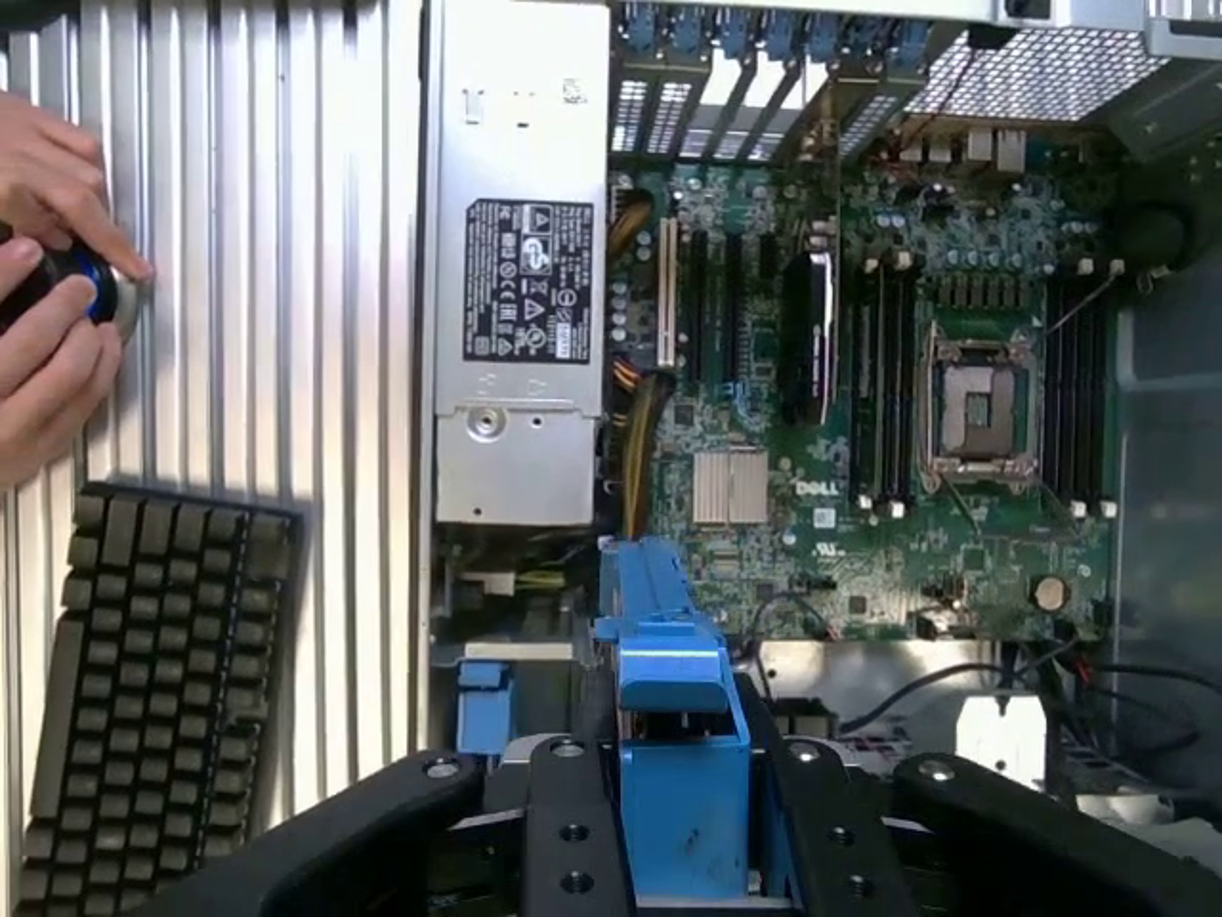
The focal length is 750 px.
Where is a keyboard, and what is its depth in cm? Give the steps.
Location: (153, 688)
Edge pixels: (51, 697), (262, 731)
Size in the image = sqrt((262 - 51)^2 + (731 - 697)^2) = 214 px
True size ≈ 11.6 cm
Depth = focal length * true size / size in the image = 750 * 11.6 / 214 = 40.7 cm
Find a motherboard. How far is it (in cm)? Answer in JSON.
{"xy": [898, 438], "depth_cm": 45.3}
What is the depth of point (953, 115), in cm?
42.0
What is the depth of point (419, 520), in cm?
29.4
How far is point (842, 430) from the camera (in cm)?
46.1
